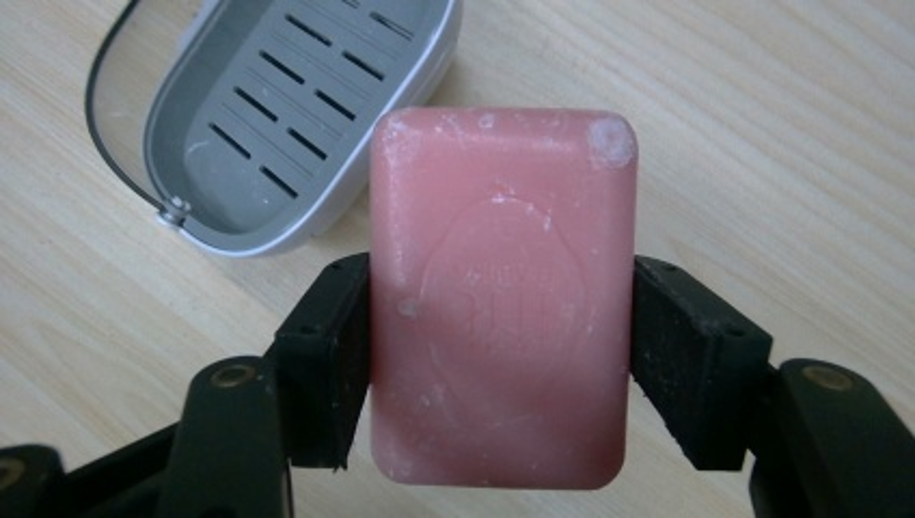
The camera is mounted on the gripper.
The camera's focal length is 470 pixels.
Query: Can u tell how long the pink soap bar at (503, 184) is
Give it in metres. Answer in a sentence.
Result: End to end, the pink soap bar at (503, 184) spans about 0.070 metres.
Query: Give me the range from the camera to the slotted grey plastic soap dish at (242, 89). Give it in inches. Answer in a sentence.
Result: The depth of the slotted grey plastic soap dish at (242, 89) is 6.9 inches.
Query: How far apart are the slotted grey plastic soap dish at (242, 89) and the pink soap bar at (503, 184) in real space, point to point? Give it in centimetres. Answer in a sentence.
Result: The vector from the slotted grey plastic soap dish at (242, 89) to the pink soap bar at (503, 184) has a length of 13.9 centimetres.
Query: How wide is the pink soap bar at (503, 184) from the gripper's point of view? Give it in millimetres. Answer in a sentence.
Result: Width-wise, the pink soap bar at (503, 184) comes in at 48 millimetres.
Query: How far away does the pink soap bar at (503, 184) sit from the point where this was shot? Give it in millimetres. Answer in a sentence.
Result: The pink soap bar at (503, 184) has a depth from the camera of 83 millimetres.
